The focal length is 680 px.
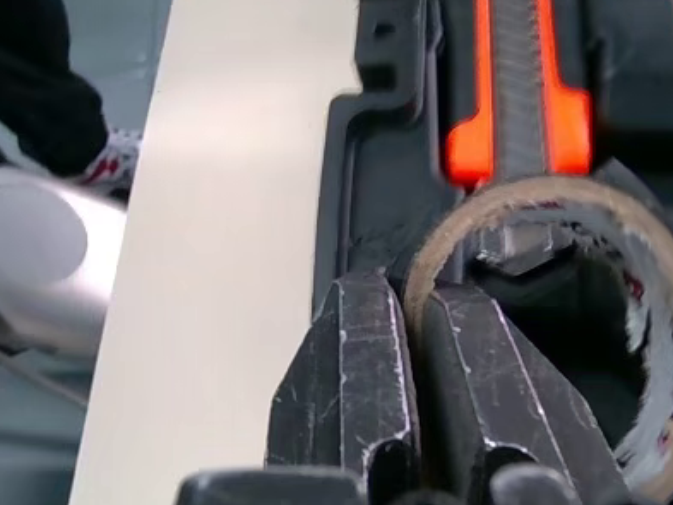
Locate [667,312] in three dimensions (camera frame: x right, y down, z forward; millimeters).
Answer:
(45, 8, 89)

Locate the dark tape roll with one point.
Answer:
[593,320]

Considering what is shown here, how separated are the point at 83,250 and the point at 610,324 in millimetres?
323

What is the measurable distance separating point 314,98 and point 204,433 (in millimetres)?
89

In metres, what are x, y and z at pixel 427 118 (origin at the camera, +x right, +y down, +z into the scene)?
(0.019, -0.028, 0.144)

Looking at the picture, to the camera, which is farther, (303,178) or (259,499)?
(303,178)

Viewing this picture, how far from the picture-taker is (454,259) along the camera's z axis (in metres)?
0.10

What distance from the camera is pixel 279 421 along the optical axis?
6.5cm

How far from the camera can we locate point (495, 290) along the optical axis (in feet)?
0.35

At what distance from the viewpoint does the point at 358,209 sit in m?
0.14

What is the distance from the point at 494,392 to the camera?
65mm

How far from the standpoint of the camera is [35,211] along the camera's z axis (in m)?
0.36

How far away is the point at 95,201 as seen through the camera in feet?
1.28

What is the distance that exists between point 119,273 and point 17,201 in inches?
8.84

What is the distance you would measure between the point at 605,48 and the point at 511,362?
104 mm

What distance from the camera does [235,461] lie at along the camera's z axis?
135mm

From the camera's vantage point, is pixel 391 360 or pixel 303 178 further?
pixel 303 178

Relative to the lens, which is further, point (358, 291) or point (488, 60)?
point (488, 60)
